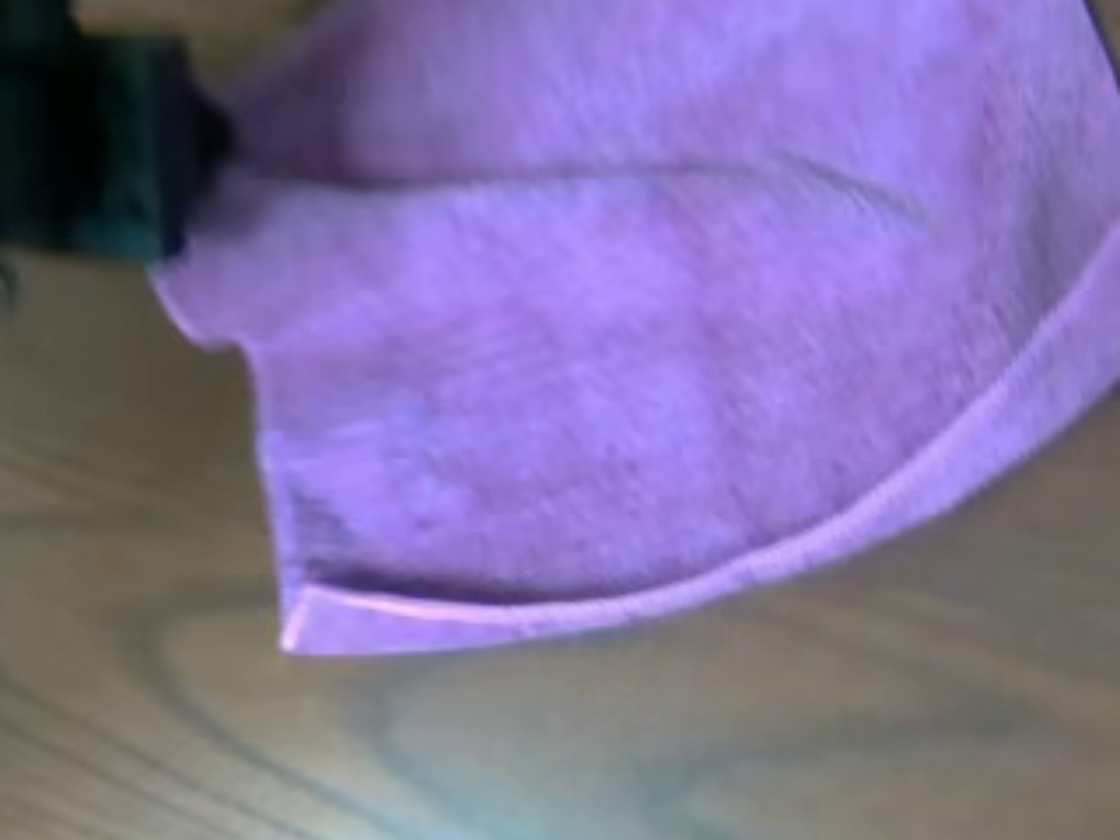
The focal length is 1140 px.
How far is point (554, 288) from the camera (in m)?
0.367
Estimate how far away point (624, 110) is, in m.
0.369
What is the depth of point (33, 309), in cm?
44.3
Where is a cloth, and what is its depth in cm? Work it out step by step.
Pixel: (701, 236)
Edge pixels: (257, 387), (1115, 84)
Size in the image = √((1115 - 257)² + (387 - 84)²) = 910 px
True size ≈ 28.0 cm
Distance = focal length · true size / size in the image = 1140 · 28.0 / 910 = 35.1 cm
